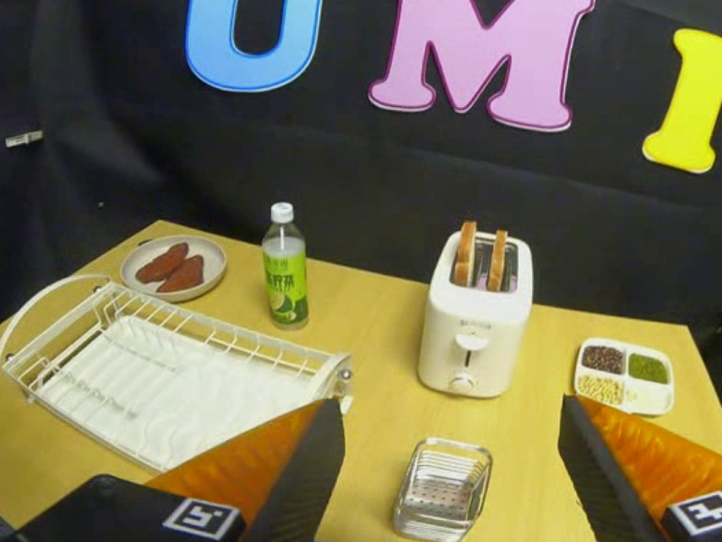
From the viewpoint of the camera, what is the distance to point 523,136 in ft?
2.234

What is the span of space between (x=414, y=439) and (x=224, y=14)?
82.9 cm

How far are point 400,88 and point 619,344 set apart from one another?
57.8cm

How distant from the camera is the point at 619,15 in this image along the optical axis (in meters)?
0.523

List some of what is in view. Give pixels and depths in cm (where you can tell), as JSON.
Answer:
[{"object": "little wire basket", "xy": [443, 490]}, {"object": "green-label bottle", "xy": [283, 264], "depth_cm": 58.8}, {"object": "small plate", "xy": [172, 267], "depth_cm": 74.8}]

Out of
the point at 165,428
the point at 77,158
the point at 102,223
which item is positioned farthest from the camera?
the point at 102,223

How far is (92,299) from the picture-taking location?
57.1cm

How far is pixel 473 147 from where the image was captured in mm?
712

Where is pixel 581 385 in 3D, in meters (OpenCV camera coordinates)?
(0.271, 0.176, 0.510)

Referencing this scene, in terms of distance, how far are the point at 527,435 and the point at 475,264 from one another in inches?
9.84

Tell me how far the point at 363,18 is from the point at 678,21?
1.769 feet

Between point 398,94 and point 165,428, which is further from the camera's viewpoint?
point 398,94

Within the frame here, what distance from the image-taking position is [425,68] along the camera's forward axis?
657 millimetres

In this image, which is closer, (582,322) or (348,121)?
(582,322)

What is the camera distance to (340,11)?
2.077 feet

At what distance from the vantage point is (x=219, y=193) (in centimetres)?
88.0

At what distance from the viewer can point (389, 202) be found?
0.802 meters

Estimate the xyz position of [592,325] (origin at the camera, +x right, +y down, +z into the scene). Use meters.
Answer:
(0.359, 0.106, 0.641)
